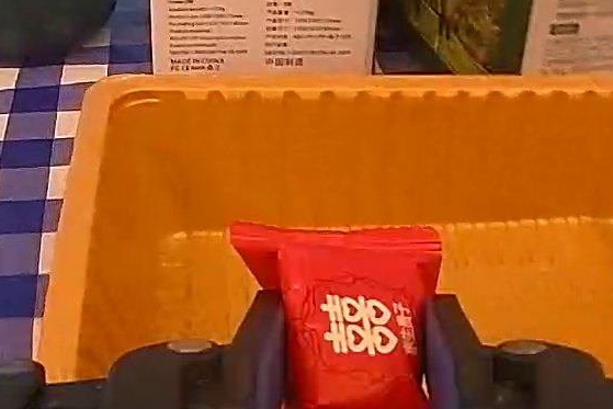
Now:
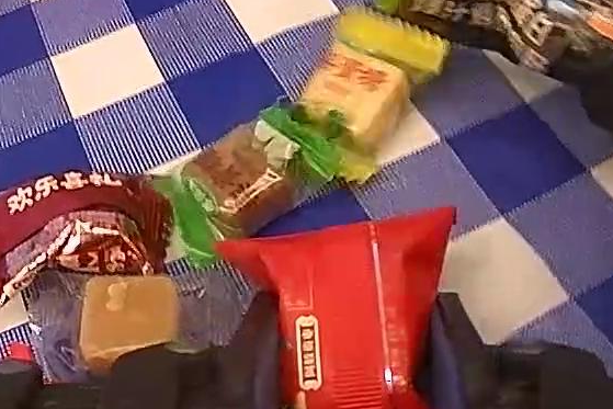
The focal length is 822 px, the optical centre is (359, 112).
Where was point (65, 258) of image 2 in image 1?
out of view
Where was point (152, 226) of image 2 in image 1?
out of view
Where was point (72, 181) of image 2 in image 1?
out of view
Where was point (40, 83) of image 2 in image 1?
out of view
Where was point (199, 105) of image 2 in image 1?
out of view
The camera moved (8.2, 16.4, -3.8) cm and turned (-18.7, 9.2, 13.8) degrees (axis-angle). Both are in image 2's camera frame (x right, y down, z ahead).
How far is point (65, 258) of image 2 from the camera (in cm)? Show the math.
Match in image 1: out of view, so can't triangulate
Depth ≈ 17.2 cm
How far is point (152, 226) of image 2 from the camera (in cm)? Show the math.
Match in image 1: out of view, so can't triangulate
Depth ≈ 18.4 cm
